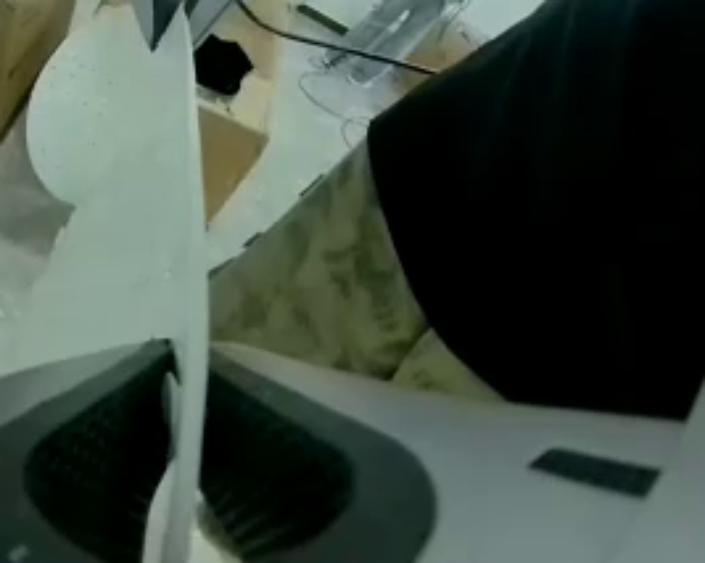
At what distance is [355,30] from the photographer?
8.704 ft

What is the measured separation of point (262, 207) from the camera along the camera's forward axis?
5.014 ft

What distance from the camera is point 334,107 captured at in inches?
94.61

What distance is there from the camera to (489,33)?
142.15 inches

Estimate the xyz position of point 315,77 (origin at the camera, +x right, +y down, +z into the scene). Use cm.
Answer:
(-17.1, -133.0, 249.4)

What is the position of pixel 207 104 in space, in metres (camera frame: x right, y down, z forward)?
(-0.331, -0.421, 0.861)

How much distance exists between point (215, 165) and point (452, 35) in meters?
3.20

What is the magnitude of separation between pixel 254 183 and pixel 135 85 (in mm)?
1404

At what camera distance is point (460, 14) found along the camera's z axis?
11.257 ft

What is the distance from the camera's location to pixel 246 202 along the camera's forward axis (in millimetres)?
1480

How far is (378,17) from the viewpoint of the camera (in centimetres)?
254.0

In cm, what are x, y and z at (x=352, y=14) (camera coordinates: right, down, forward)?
(18.0, -239.6, 329.9)

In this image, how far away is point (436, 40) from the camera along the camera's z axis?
3.43 metres

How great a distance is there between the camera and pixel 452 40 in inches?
129.63

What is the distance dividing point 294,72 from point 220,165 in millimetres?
1687
